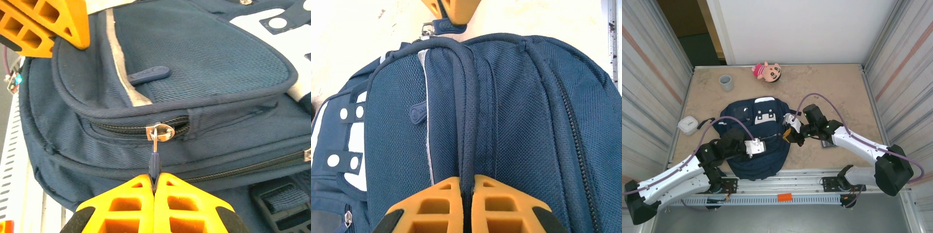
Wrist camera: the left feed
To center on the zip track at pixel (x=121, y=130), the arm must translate left.
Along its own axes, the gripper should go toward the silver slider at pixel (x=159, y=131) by 0.2 cm to the right and 1.9 cm up.
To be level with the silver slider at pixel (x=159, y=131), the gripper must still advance 1.8 cm.
